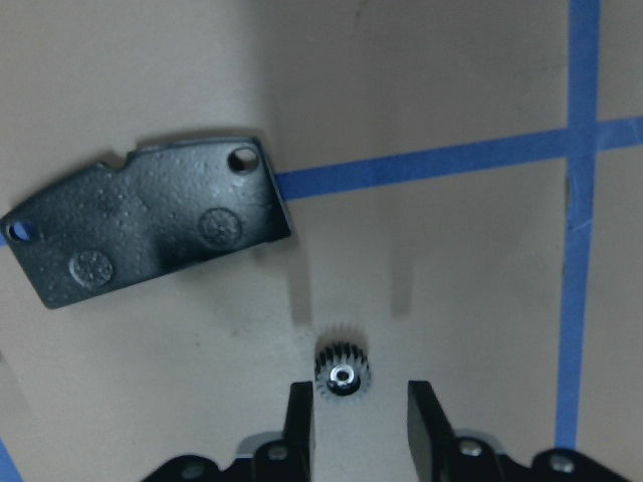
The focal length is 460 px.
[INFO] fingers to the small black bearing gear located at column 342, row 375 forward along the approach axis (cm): 2.6
